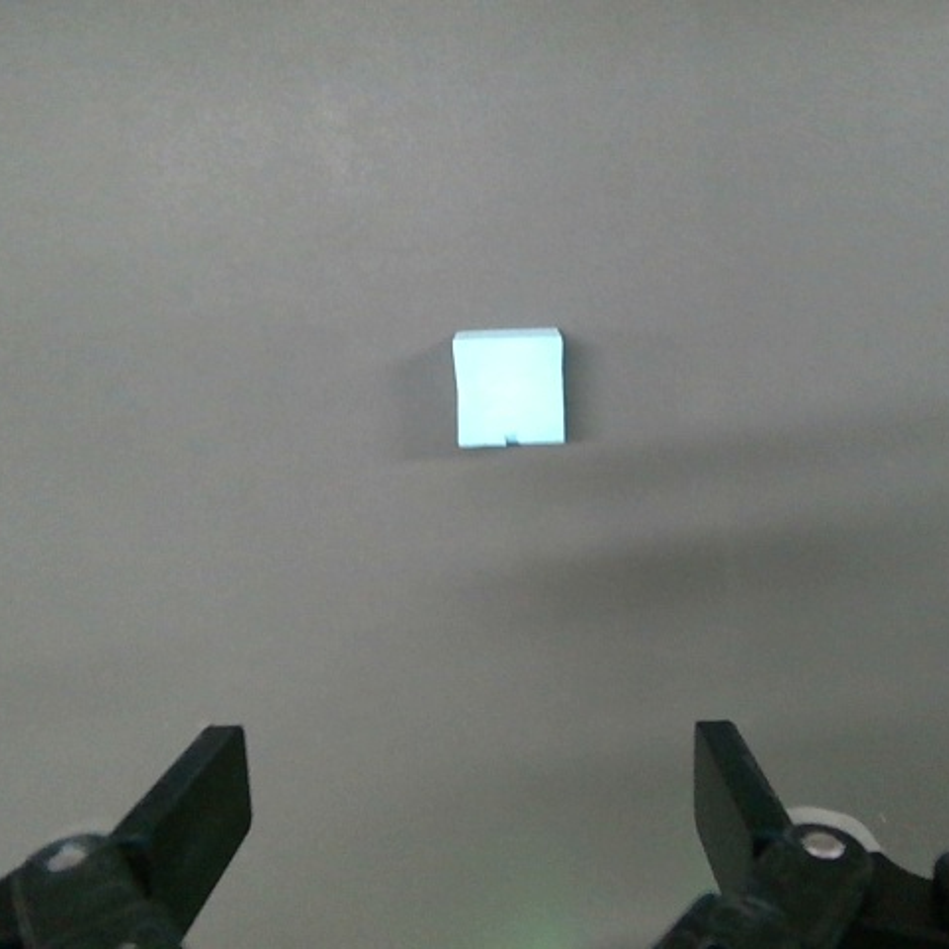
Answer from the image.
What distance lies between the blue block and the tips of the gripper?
29.4 cm
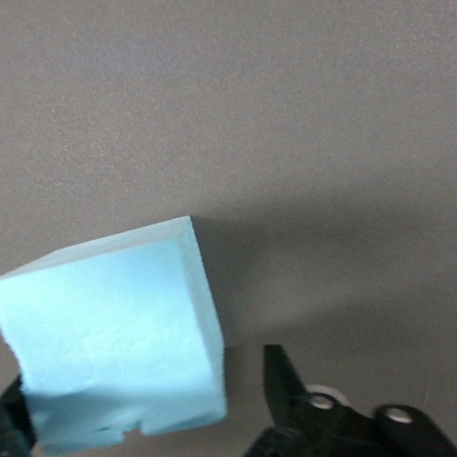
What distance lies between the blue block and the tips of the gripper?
7.1 cm
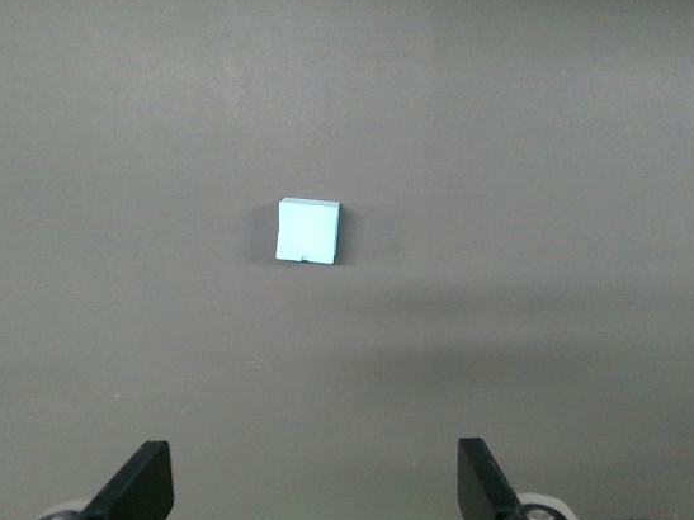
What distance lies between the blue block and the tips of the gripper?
37.8 cm
